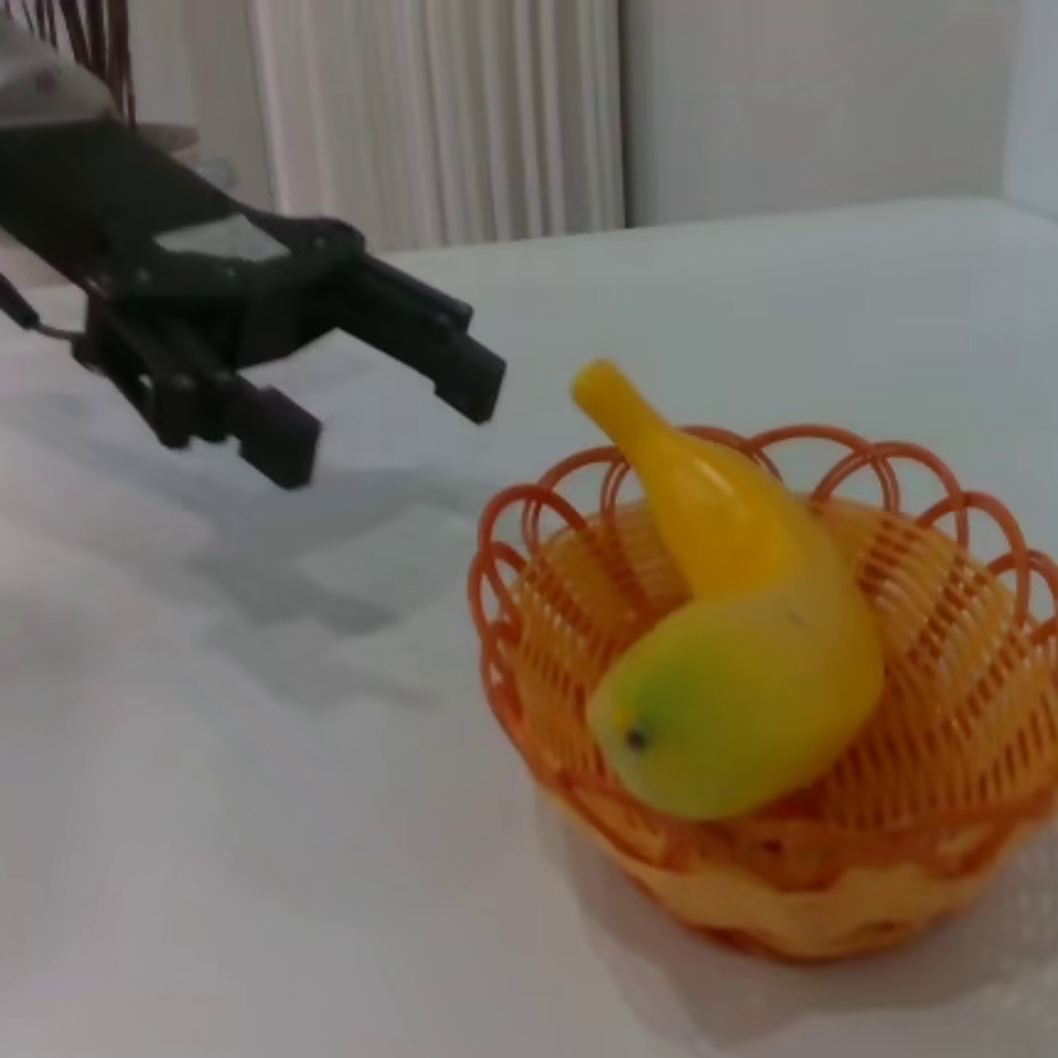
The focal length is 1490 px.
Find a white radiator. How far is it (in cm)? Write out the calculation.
Pixel: (426, 121)
Opposite edges: (269, 124), (621, 124)
Span in pixels = 621 - 269 = 352 px
Actual span: about 39.4 cm
Distance = focal length * actual span / span in pixels = 1490 * 39.4 / 352 = 166.8 cm
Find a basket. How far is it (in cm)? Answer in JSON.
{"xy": [995, 707], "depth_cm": 30.6}
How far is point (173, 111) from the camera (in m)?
2.35
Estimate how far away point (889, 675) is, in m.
0.34
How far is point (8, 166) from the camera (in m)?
0.40
